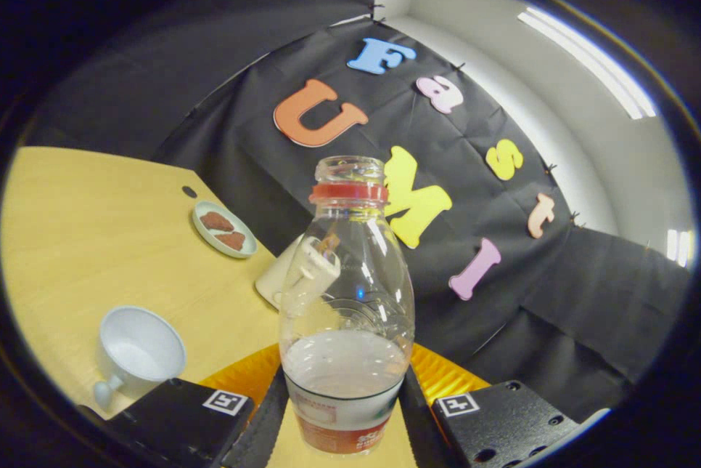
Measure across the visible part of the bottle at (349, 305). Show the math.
Physical span ≈ 5.3 cm
Edge pixels: (281, 305), (413, 305)
Span in pixels = 413 - 281 = 132 px
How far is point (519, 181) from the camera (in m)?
0.915
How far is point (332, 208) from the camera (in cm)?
8.8
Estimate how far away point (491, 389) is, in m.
0.060
